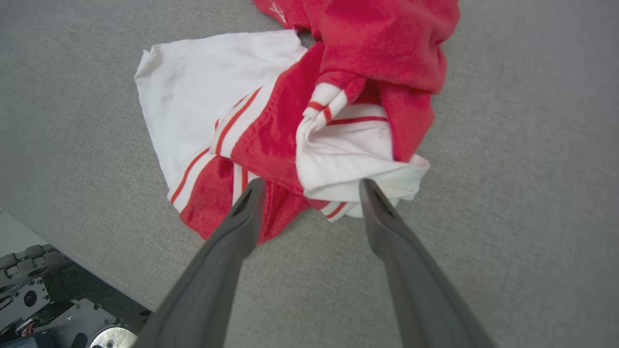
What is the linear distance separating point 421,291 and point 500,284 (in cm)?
14.0

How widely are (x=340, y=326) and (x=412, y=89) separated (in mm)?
155

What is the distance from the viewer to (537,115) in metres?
0.17

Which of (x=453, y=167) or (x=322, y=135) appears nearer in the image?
(x=322, y=135)

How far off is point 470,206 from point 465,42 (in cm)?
13.5

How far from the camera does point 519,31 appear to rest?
19.5 centimetres

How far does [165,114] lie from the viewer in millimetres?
181

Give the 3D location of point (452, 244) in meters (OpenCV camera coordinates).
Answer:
(0.098, 0.049, 0.157)

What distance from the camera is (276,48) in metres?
0.18

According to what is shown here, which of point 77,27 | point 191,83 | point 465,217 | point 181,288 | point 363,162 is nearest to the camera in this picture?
point 181,288

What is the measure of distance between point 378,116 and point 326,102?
1.53 inches

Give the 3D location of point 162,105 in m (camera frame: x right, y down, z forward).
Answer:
(-0.114, -0.052, 0.183)

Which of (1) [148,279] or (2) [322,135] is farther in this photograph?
(1) [148,279]

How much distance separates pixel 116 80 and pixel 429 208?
0.884 ft

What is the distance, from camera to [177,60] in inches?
7.41

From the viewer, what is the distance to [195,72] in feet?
0.60

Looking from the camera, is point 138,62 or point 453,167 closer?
point 453,167

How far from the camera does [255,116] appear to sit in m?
0.14

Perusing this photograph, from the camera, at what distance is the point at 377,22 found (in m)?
0.11

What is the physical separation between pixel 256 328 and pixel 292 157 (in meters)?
0.12

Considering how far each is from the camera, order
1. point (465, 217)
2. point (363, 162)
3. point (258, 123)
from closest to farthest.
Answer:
point (363, 162)
point (258, 123)
point (465, 217)

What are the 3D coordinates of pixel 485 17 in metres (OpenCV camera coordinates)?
(0.156, -0.135, 0.198)

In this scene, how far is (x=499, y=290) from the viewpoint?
15.0 centimetres
